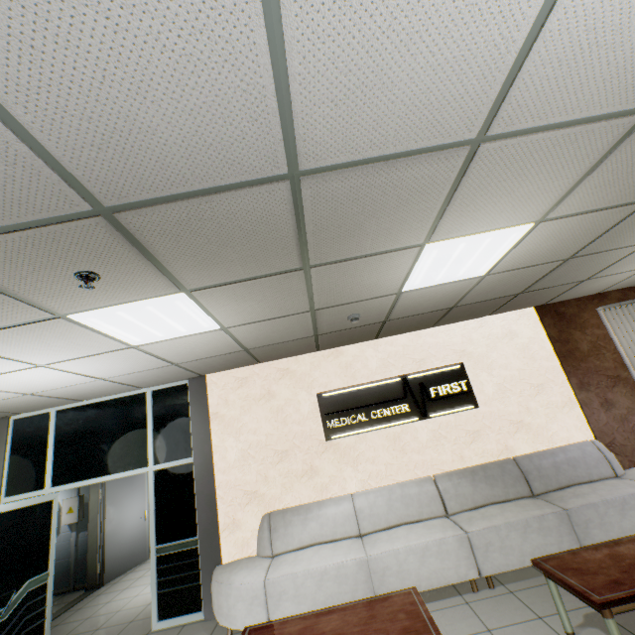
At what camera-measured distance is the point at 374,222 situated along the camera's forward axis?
2207 millimetres

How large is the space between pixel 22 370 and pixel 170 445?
7.72 ft

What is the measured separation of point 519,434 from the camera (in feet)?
16.1

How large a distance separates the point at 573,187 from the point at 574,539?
3927mm

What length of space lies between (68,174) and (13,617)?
19.1ft

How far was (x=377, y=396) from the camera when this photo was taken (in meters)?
5.11

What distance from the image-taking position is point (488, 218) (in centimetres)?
247

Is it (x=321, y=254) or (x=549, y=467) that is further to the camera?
(x=549, y=467)

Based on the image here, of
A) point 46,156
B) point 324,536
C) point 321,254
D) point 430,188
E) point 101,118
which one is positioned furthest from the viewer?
point 324,536

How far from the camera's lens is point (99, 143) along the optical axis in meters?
1.29

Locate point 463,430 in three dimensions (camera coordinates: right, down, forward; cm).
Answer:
(228, 175, 495)

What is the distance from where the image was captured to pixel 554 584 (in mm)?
2812

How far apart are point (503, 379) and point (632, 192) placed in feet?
11.0

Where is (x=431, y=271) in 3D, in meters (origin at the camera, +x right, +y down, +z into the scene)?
(1.14, -0.46, 3.20)

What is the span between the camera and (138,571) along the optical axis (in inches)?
272

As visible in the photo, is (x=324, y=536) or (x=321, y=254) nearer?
(x=321, y=254)

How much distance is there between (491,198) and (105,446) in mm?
6184

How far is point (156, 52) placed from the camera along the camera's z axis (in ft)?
3.43

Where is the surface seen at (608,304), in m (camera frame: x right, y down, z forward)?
(5.09, -0.23, 5.55)

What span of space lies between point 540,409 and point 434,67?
17.7 feet

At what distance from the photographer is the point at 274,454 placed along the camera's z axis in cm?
492

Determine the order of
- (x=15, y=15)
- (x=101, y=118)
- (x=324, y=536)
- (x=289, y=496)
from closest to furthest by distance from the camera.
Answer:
(x=15, y=15) → (x=101, y=118) → (x=324, y=536) → (x=289, y=496)
